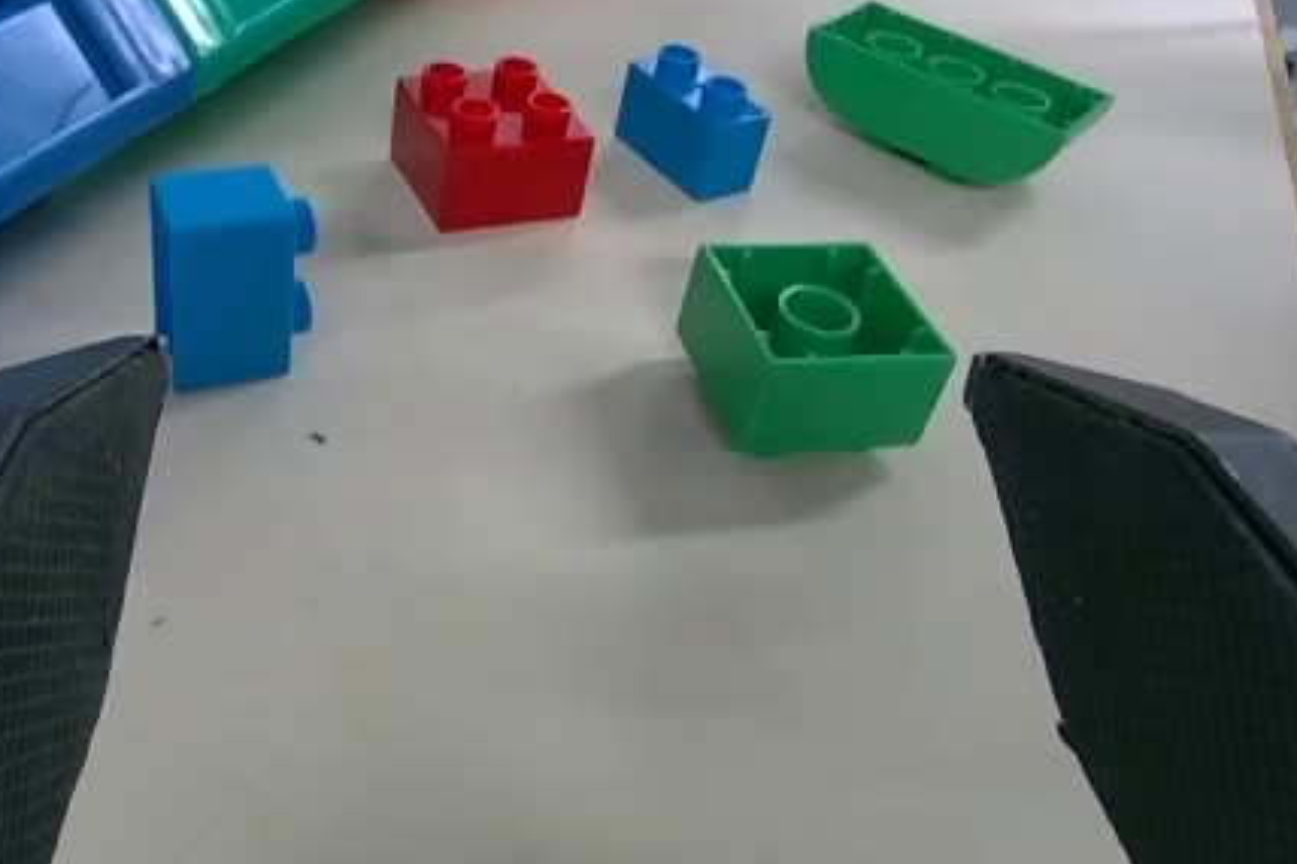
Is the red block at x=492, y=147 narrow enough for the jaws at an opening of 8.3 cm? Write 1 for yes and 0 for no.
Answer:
1
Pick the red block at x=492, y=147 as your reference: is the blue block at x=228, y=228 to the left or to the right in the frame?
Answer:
left
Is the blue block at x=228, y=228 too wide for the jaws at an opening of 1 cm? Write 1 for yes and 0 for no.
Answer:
1
